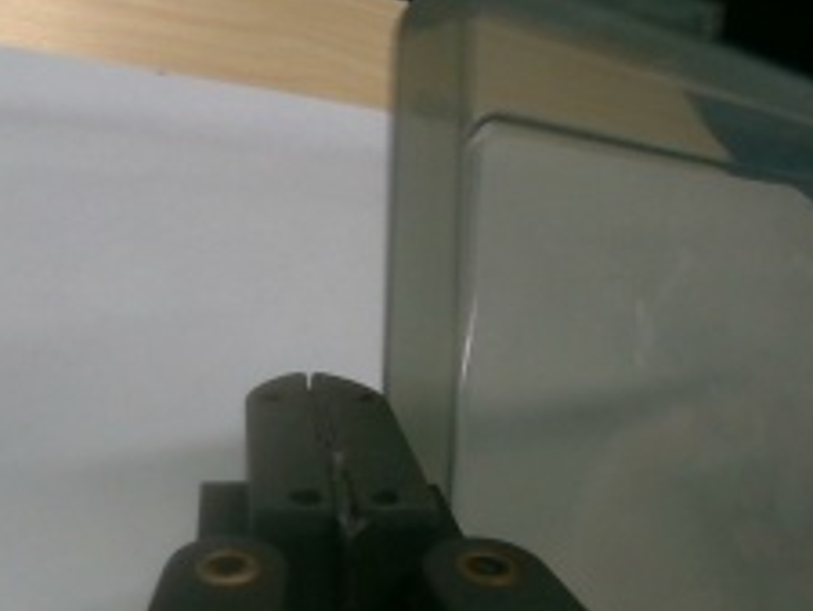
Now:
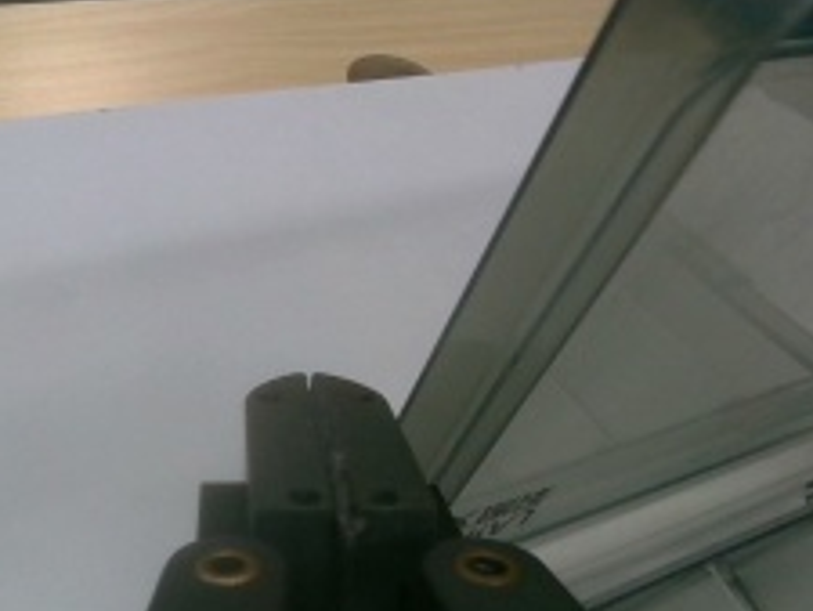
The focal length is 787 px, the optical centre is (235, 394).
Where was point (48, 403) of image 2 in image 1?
[55, 464]
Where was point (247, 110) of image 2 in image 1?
[312, 122]
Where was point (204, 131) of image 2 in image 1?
[264, 135]
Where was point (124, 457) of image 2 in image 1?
[147, 559]
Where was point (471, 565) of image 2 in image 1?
on the gripper
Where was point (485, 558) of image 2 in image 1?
on the gripper
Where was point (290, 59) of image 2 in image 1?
[343, 71]
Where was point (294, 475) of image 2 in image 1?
on the gripper
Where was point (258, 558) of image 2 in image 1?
on the gripper
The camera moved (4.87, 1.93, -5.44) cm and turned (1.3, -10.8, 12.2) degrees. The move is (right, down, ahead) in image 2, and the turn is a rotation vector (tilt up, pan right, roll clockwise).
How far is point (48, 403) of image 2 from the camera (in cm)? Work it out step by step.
Same point in image 1: (55, 464)
Lens distortion: small
Corrected for the turn = (55, 464) rotated by (-1.3, 10.8, -12.2) degrees = (225, 500)
Disparity in x = 225 - 48 = 177 px
Pixels from centre = 225 - 235 = -10 px
Depth = (focal length × move right - pixels from centre × move ahead) / disparity = (787 × 4.87 - (-10) × (-5.44)) / 177 = (3832.69 - 54.4) / 177 = 3778.29 / 177 = 21.3 cm
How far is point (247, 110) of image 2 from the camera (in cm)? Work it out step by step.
Same point in image 1: (312, 122)
Lens distortion: small
Corrected for the turn = (312, 122) rotated by (-1.3, 10.8, -12.2) degrees = (404, 108)
Disparity in x = 404 - 247 = 157 px
Pixels from centre = 404 - 235 = 169 px
Depth = (focal length × move right - pixels from centre × move ahead) / disparity = (787 × 4.87 - 169 × (-5.44)) / 157 = (3832.69 - (-919.36)) / 157 = 4752.05 / 157 = 30.3 cm
